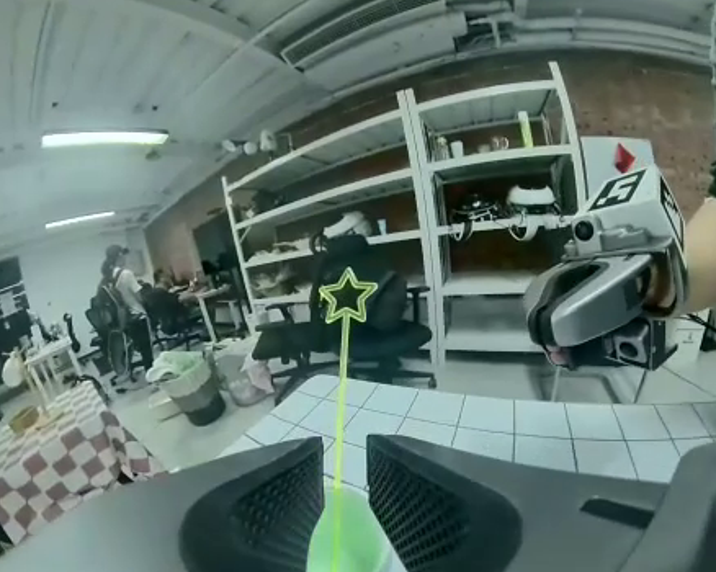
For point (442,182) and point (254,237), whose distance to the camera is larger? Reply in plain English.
That's point (254,237).
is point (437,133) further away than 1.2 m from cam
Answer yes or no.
yes
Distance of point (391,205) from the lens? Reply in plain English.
I'd estimate 2.40 m.
